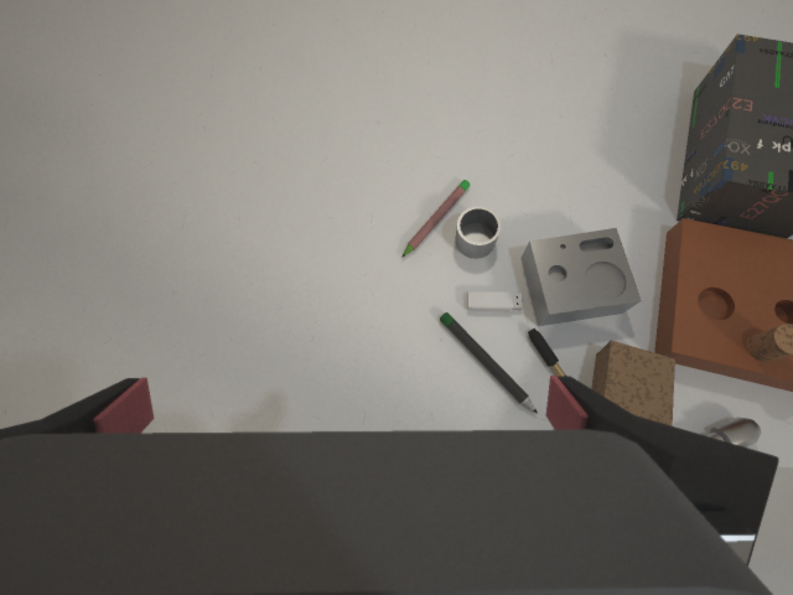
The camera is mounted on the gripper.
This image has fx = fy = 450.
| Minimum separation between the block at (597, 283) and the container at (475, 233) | 3 centimeters |
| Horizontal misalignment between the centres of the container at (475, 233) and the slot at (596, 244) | 10 centimeters |
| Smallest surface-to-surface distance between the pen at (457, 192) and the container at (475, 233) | 2 centimeters |
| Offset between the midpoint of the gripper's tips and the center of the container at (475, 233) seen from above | 19 centimeters |
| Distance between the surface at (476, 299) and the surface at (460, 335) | 4 centimeters |
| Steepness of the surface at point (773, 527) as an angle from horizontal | 0° |
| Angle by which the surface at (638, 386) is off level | 11° |
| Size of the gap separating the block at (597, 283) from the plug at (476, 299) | 1 centimeter |
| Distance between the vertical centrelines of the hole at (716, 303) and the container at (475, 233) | 20 centimeters |
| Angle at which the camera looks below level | 71° |
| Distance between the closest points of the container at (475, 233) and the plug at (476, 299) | 4 centimeters |
